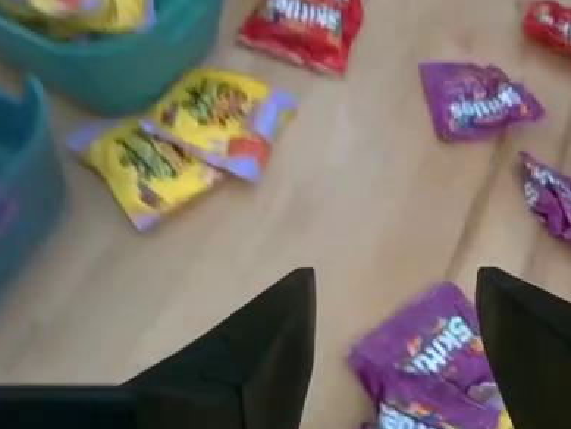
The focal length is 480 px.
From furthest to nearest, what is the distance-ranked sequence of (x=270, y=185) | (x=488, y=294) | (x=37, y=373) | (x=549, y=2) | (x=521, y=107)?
(x=549, y=2)
(x=521, y=107)
(x=270, y=185)
(x=37, y=373)
(x=488, y=294)

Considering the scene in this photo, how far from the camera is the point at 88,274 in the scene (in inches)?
10.96

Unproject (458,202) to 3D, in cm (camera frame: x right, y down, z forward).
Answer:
(12.1, -0.9, 31.9)

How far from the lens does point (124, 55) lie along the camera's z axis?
255 millimetres

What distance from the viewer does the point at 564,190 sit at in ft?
1.03

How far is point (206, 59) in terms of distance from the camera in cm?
34.4

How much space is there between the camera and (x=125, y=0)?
0.34 metres

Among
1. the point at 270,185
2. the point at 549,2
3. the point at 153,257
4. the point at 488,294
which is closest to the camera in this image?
the point at 488,294

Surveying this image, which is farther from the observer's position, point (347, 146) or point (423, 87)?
point (423, 87)

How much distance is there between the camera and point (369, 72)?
13.98 inches

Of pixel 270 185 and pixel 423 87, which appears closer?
pixel 270 185

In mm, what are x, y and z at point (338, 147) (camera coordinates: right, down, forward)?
(37, -46, 326)

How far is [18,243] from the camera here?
0.829 ft

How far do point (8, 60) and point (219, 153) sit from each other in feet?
0.46

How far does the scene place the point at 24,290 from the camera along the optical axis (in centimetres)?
27.2

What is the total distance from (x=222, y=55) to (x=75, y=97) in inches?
4.00

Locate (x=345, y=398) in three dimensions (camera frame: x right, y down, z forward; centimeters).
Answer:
(3.4, 10.2, 26.3)

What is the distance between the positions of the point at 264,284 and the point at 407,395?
10.2cm

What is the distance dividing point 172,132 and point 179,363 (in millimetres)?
253

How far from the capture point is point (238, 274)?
0.29m

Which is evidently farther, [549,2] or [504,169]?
[549,2]

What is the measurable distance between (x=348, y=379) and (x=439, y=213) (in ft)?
0.41

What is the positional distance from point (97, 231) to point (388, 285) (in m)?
0.17
